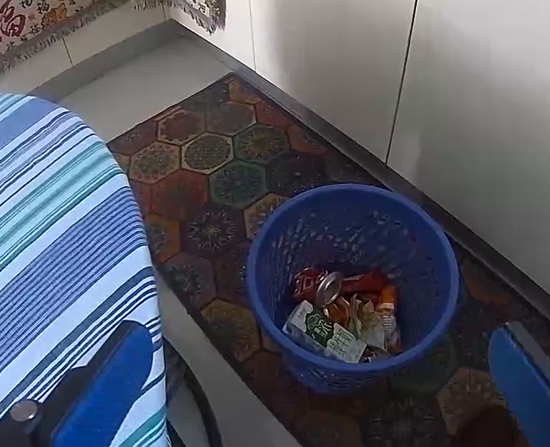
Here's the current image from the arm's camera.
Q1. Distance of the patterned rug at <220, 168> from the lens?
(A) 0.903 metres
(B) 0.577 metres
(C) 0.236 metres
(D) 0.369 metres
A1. (A)

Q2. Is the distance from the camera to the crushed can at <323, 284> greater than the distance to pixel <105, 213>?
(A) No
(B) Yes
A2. (B)

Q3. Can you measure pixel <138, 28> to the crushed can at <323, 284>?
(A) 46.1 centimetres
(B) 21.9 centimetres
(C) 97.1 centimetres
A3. (C)

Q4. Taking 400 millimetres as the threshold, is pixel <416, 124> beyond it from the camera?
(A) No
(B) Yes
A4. (B)

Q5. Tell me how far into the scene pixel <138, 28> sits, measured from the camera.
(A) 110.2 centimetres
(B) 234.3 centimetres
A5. (A)

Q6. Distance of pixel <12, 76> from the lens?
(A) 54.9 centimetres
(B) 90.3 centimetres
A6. (B)

